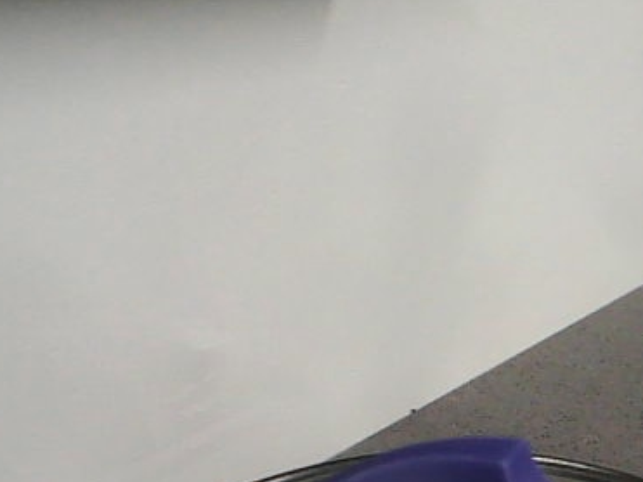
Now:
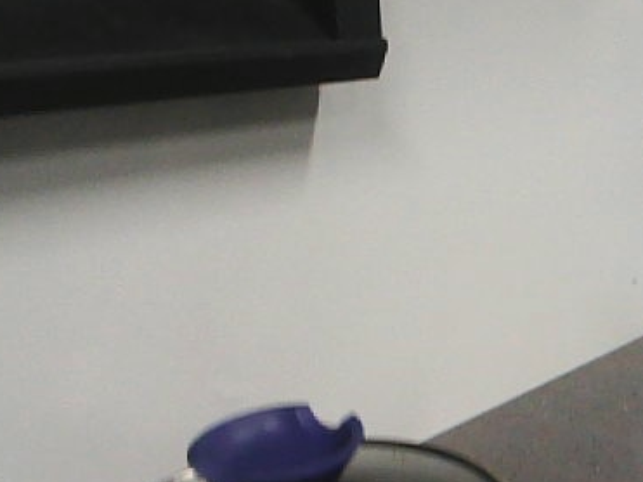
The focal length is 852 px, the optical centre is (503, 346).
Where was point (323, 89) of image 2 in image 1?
out of view
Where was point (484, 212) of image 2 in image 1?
[542, 97]
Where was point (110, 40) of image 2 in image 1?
out of view
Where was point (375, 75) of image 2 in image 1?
out of view
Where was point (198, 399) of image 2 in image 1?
[160, 350]
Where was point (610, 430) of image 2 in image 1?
out of view
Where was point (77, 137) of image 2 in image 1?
out of view
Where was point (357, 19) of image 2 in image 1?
out of view
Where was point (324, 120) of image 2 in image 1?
out of view
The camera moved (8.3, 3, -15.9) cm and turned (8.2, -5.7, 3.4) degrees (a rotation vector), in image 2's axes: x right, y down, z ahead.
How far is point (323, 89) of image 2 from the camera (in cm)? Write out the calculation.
Same point in image 1: out of view, so can't triangulate
Depth ≈ 55.7 cm
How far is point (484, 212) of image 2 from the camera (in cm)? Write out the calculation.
Same point in image 1: (542, 97)
Lens distortion: small
Without the rotation = (542, 97) rotated by (-8.2, 5.7, -3.4) degrees = (614, 219)
Shift in x = 614 - 484 = 130 px
Pixels from centre = 614 - 503 = 111 px
Depth = (focal length * move right - pixels from centre * move ahead) / shift = (852 * 8.3 - 111 * (-15.9)) / 130 = (7071.6 - (-1764.9)) / 130 = 8836.5 / 130 = 68.0 cm
